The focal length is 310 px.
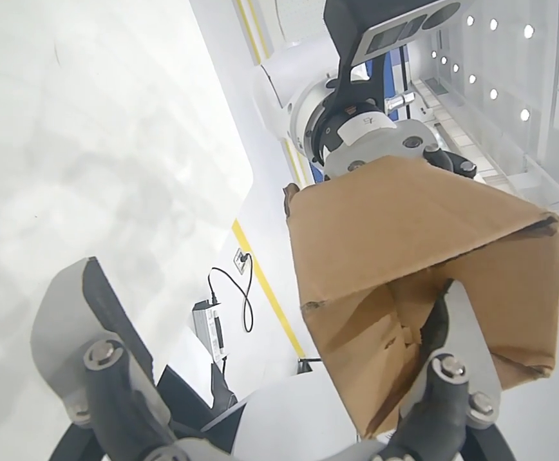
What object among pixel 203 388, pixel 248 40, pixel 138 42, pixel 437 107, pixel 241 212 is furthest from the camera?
pixel 437 107

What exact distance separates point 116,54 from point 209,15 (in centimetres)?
229.7

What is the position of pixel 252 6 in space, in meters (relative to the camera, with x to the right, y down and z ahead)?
(-0.215, -1.802, 2.625)

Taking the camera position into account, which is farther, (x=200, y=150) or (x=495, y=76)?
(x=495, y=76)

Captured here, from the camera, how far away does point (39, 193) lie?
248 mm

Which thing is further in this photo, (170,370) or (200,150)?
(170,370)

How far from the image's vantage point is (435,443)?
5.6 cm

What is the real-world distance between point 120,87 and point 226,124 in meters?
0.271

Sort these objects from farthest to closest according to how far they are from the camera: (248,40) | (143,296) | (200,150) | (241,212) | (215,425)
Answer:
1. (248,40)
2. (241,212)
3. (215,425)
4. (200,150)
5. (143,296)

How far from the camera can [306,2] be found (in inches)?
98.66

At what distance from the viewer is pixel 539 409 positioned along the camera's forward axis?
24.1cm

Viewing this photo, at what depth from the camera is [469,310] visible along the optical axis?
0.326ft

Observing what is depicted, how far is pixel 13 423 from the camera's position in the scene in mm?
188

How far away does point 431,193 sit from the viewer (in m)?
0.124

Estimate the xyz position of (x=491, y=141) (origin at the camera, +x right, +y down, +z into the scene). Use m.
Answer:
(3.941, -1.659, 5.761)

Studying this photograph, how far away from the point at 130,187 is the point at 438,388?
0.352 metres

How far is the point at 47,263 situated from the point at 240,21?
3009 millimetres

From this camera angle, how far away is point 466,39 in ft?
19.763

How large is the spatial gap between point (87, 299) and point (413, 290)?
113mm

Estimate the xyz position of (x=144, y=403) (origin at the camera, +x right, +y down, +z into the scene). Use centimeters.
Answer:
(-3.2, 4.1, 6.9)

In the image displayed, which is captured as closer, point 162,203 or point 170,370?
point 162,203

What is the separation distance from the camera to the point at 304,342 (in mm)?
2650

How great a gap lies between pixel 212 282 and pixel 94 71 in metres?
1.276
